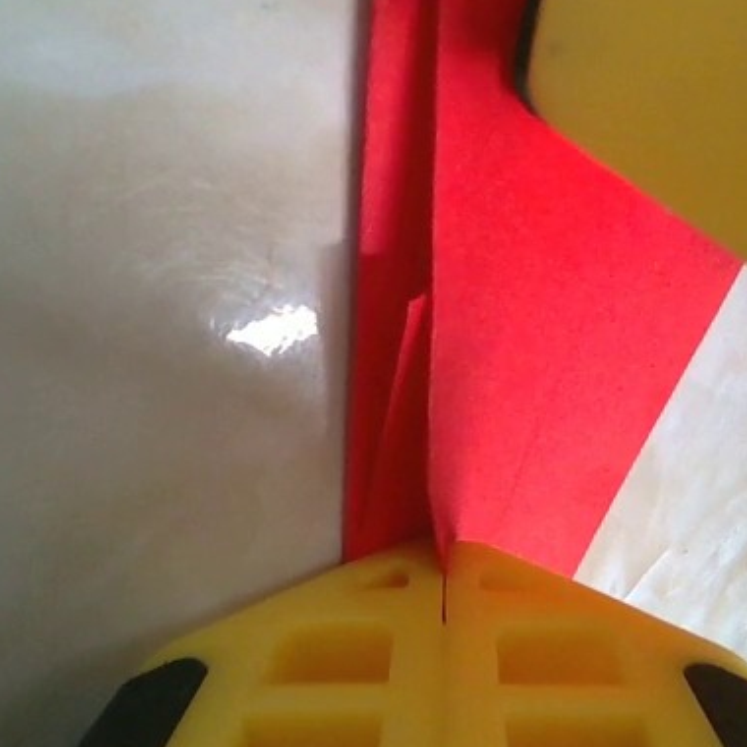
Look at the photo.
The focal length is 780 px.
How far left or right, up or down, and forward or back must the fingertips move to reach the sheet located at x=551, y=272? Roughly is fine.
Right 1 cm / up 3 cm / forward 2 cm

